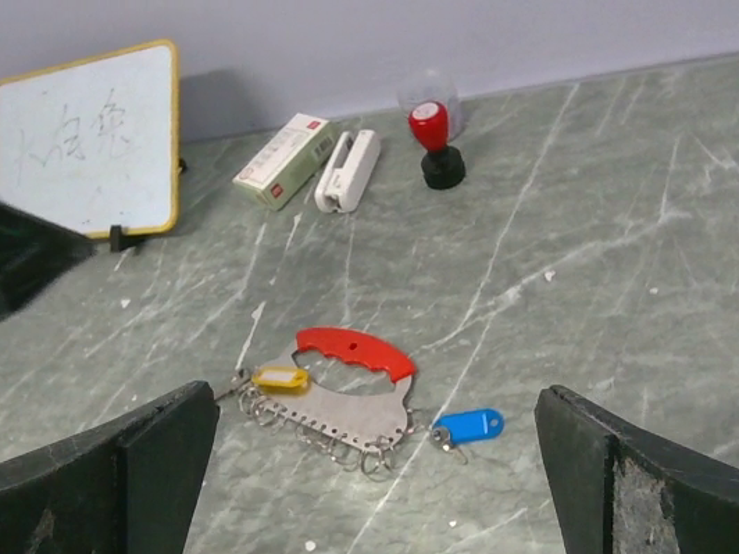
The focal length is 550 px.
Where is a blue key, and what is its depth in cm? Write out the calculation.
Location: (479, 424)
Edge pixels: (448, 430), (503, 421)
Span in pixels = sqrt((503 - 448)^2 + (430 - 421)^2) = 56 px
True span ≈ 3.8 cm
Depth = focal length * true span / span in pixels = 550 * 3.8 / 56 = 37.3 cm
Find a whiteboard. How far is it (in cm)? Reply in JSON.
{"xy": [85, 138], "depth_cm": 63.6}
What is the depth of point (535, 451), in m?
0.35
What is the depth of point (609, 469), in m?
0.10
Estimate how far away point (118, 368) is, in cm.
52.5
